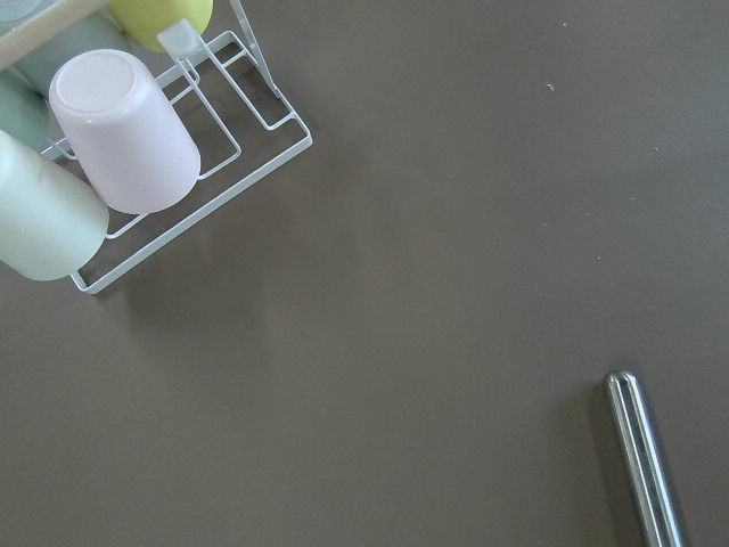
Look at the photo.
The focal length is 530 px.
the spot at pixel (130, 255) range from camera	44.4 centimetres
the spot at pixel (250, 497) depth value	39.6 centimetres
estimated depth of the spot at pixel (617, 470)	38.4 centimetres
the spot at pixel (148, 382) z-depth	42.0 centimetres
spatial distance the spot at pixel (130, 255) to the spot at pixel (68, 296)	6.0 centimetres
